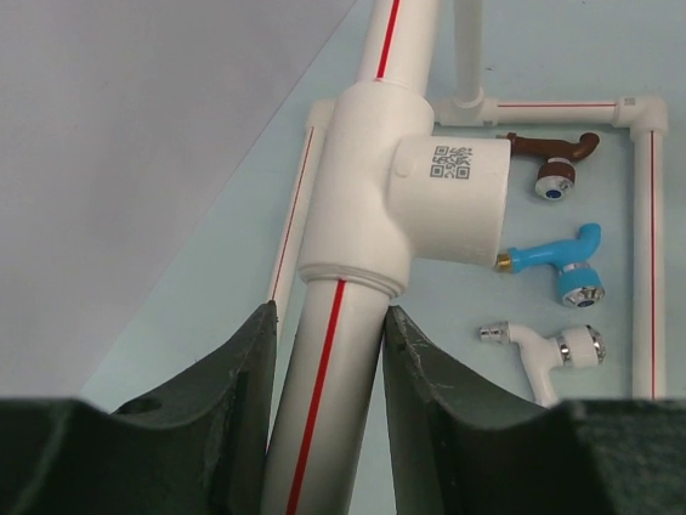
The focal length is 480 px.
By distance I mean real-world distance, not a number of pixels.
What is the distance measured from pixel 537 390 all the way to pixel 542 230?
171 millimetres

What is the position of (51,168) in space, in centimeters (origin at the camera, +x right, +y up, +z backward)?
(-27.6, 8.4, -44.2)

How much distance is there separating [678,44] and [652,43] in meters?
0.025

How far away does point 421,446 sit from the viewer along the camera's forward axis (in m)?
0.081

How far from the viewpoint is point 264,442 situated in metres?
0.116

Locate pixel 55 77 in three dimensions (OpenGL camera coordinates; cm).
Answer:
(-25.3, 15.8, -41.0)

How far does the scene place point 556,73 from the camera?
573 millimetres

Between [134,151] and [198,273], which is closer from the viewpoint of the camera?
[134,151]

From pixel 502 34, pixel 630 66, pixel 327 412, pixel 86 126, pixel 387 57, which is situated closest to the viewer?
pixel 327 412

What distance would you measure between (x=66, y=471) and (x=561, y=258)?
50.2 cm

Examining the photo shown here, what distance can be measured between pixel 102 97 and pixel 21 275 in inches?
7.61

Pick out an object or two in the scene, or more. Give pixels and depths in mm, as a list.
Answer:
- T-socket (381, 196): 133 mm
- red-striped pipe (309, 439): 119 mm

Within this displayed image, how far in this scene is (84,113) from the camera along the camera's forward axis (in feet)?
1.462

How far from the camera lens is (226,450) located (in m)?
0.076

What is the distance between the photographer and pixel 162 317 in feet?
1.965

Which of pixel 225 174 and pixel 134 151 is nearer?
pixel 134 151

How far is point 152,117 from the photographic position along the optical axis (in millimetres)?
506

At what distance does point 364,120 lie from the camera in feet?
0.460
